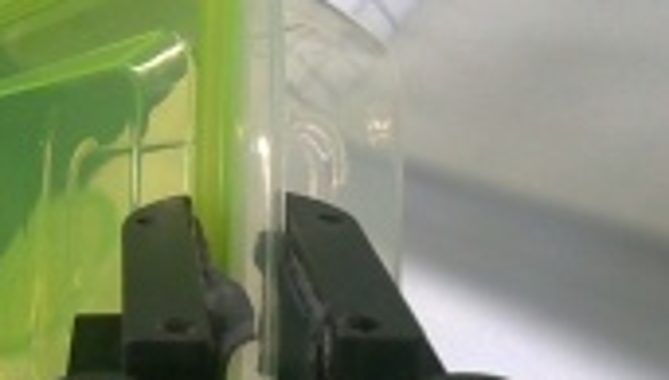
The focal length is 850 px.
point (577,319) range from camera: 0.315 m
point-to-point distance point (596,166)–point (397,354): 0.267 m
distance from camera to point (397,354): 0.079 m
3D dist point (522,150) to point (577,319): 0.073 m
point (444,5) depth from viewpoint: 0.445 m
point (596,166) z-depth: 0.331 m
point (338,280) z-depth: 0.089 m
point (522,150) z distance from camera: 0.355 m
